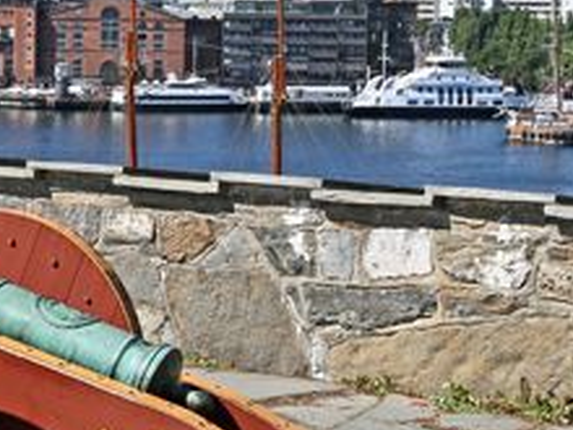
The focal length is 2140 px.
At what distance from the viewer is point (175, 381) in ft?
14.4

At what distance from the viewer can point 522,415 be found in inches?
274

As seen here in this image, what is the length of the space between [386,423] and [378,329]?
694 mm

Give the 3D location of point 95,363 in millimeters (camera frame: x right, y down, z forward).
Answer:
(-394, 307, 4401)

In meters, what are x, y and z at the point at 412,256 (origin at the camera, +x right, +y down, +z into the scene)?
(0.43, 0.14, 7.36)

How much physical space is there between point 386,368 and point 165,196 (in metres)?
1.10

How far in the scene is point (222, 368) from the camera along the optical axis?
25.5 ft

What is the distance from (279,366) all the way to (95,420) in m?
3.39

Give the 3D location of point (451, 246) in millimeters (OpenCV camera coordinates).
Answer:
(553, 106, 7266)

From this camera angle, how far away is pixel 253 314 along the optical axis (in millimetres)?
7705

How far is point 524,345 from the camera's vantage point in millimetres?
7101

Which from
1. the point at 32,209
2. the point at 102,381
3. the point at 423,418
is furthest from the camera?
the point at 32,209

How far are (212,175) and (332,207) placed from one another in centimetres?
49

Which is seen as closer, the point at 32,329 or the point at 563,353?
the point at 32,329

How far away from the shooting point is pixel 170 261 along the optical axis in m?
7.89

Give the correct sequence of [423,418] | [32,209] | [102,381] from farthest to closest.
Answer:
1. [32,209]
2. [423,418]
3. [102,381]

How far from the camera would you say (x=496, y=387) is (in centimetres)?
716

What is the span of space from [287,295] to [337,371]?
1.07 ft

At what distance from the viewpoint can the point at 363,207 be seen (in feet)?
24.4

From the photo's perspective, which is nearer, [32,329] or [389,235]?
[32,329]

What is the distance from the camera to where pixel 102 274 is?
5.05 m

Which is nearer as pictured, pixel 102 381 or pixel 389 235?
pixel 102 381

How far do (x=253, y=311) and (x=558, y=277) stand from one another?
122 cm
